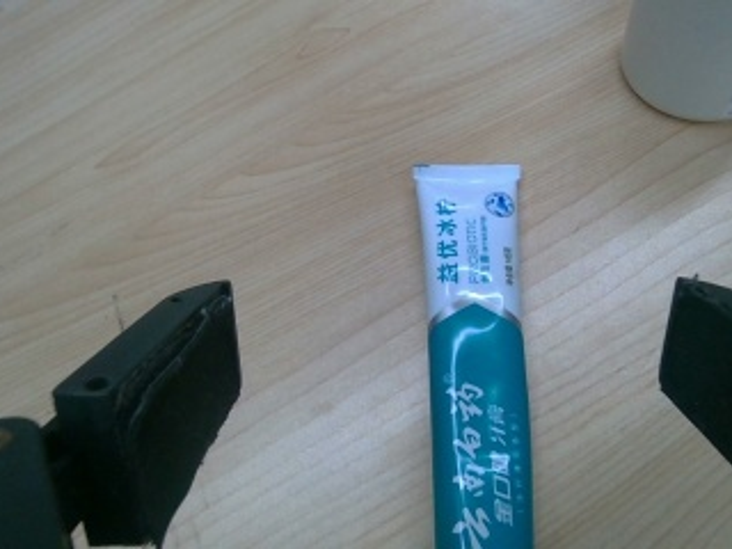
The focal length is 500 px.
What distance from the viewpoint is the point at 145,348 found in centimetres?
7.1

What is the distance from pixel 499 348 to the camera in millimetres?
175

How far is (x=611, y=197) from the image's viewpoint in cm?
20.2

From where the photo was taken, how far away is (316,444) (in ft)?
0.649

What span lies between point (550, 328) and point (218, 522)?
150 mm

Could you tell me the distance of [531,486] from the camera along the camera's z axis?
0.528ft

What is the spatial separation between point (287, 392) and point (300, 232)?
7.3 centimetres

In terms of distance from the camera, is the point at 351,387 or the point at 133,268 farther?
the point at 133,268

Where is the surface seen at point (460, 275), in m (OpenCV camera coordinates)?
(0.036, 0.000, 0.188)

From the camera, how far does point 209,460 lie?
0.676 feet

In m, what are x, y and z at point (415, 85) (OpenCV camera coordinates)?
(0.025, -0.094, 0.245)

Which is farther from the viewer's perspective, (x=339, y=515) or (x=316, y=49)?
(x=316, y=49)

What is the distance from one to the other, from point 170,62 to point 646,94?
0.253 meters

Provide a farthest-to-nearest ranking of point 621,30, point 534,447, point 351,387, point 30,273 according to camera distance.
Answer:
point 30,273 → point 621,30 → point 351,387 → point 534,447

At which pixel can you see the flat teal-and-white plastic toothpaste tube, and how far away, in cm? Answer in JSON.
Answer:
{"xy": [476, 344], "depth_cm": 17.6}

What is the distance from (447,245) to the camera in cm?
19.4

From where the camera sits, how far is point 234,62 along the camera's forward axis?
0.281m
